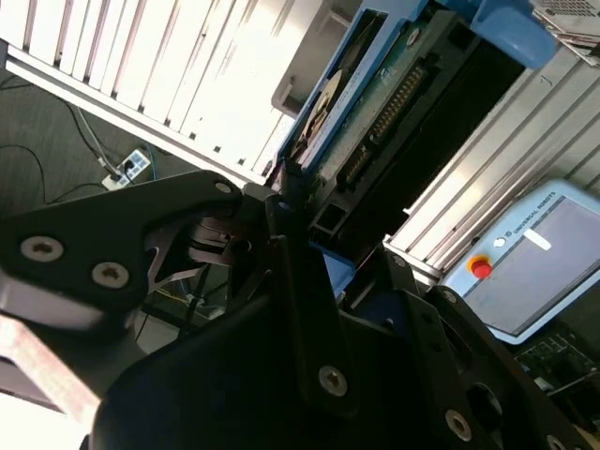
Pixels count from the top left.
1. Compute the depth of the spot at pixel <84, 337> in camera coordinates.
approximately 6.5 cm
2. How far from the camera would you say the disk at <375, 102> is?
approximately 11.0 cm
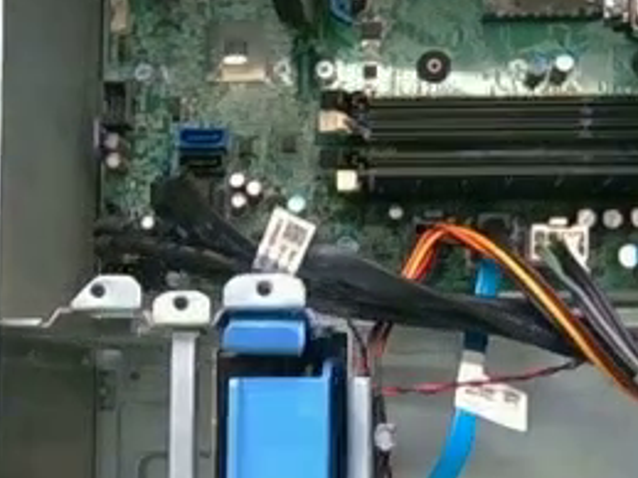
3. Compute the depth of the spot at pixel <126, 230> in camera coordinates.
approximately 31.9 cm
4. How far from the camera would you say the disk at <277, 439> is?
approximately 20.3 cm
